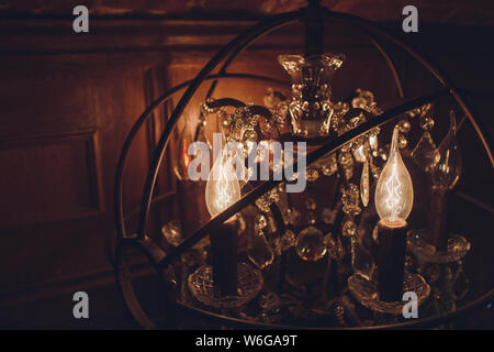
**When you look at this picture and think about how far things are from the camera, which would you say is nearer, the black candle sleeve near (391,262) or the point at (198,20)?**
black candle sleeve near (391,262)

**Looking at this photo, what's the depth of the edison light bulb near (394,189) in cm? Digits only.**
73.6

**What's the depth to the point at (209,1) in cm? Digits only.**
105.7

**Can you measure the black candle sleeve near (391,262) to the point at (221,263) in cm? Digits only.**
18.4

